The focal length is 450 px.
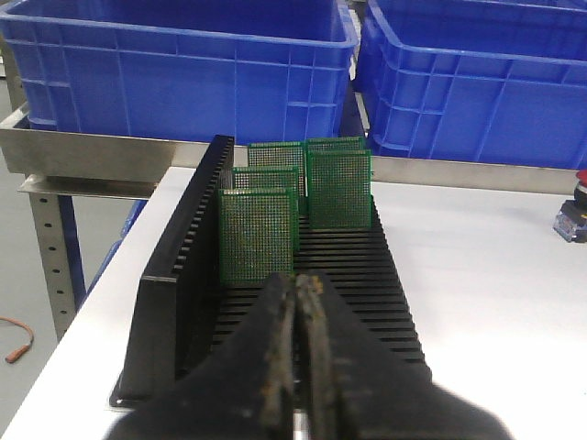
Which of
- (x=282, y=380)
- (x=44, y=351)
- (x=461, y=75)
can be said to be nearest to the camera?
(x=282, y=380)

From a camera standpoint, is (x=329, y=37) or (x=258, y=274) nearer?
(x=258, y=274)

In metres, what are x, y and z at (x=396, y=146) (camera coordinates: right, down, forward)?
(0.135, -0.073, 0.598)

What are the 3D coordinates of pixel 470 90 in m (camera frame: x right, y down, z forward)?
(0.212, -0.134, 0.550)

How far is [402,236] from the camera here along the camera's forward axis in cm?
49.8

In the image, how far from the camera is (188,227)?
29.7cm

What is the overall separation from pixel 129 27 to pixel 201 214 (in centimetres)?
29.6

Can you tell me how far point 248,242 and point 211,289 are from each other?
4.6cm

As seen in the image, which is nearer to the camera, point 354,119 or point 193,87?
point 193,87

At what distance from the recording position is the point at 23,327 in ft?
3.90

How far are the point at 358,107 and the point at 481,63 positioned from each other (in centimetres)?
22.2

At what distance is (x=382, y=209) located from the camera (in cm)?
55.0

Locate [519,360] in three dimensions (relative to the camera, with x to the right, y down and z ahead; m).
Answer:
(0.173, 0.122, 0.350)

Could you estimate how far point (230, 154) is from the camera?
43.9cm

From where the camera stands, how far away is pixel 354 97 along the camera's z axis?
75.8cm

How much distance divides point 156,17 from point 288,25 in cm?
22.6

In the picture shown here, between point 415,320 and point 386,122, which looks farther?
point 386,122

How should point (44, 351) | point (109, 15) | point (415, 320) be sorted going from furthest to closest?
1. point (44, 351)
2. point (109, 15)
3. point (415, 320)

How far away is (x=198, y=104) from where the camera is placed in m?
0.55

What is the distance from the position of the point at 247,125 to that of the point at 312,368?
20.42 inches

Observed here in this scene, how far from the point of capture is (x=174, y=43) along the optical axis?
0.51 metres

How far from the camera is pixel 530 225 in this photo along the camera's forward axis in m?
0.54

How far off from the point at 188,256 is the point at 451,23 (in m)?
0.68
